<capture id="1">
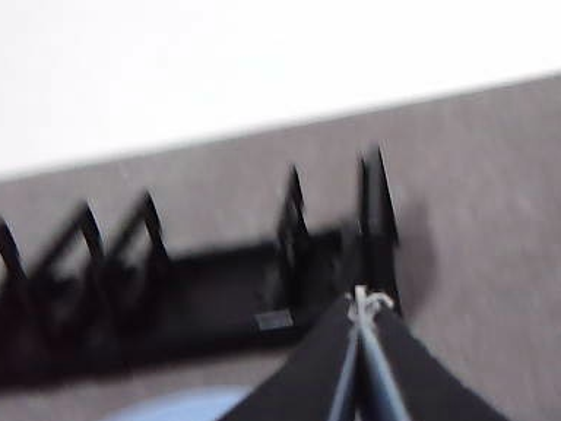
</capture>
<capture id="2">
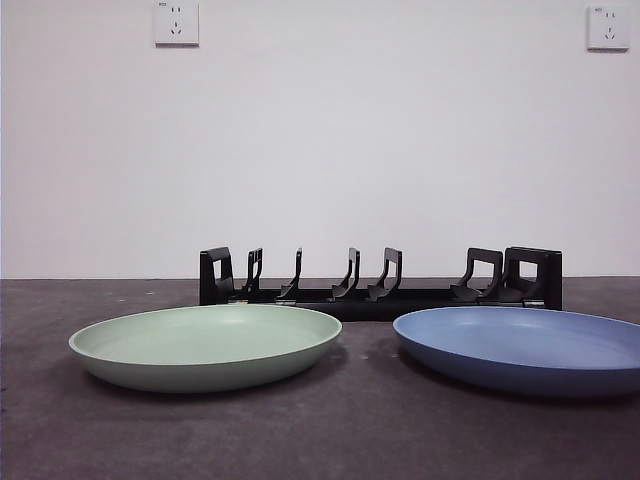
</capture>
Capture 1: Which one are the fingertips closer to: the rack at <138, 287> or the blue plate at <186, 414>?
the blue plate
